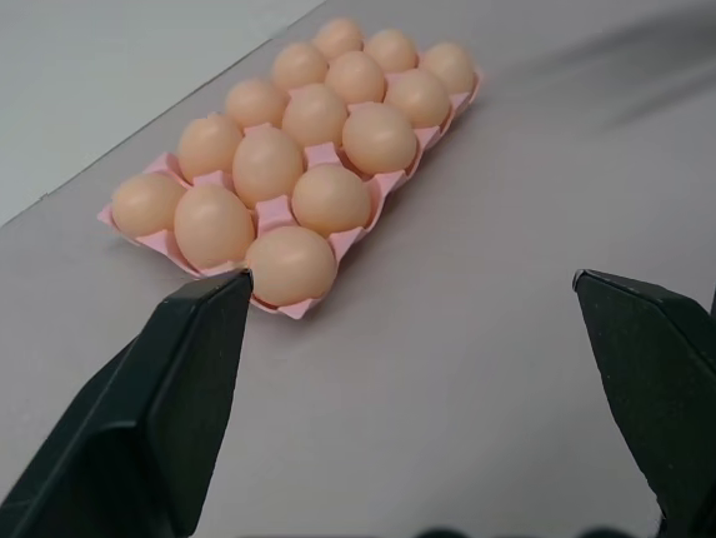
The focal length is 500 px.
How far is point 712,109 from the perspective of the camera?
322 millimetres

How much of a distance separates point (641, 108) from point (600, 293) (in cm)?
30.2

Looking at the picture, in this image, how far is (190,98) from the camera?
368mm

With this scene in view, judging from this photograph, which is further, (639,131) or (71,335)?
(639,131)

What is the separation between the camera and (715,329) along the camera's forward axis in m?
0.070

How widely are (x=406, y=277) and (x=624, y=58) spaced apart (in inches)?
10.55

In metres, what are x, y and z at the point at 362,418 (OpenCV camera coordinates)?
(0.002, 0.063, 0.209)

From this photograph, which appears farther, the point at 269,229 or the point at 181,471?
the point at 269,229

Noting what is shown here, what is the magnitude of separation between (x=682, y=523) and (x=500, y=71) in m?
0.355

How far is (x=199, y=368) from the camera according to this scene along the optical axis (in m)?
0.072

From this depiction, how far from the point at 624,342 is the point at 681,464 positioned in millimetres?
21

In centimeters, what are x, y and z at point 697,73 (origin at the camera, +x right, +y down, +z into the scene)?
(24.9, -14.4, 34.9)

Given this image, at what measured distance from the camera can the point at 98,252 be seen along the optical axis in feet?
0.907

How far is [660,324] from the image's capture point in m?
0.074

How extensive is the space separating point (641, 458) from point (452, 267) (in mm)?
182

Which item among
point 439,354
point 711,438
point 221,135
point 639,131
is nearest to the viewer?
point 711,438

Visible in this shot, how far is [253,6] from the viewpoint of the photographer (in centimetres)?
46.2

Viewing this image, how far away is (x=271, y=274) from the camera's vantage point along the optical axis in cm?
22.2

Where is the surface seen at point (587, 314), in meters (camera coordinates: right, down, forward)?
(0.046, 0.009, 0.097)

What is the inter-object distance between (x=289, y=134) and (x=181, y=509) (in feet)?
0.781

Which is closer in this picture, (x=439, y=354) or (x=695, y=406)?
(x=695, y=406)

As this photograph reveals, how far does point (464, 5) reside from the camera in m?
0.440

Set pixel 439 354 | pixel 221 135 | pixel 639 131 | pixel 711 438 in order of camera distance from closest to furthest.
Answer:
pixel 711 438, pixel 439 354, pixel 221 135, pixel 639 131
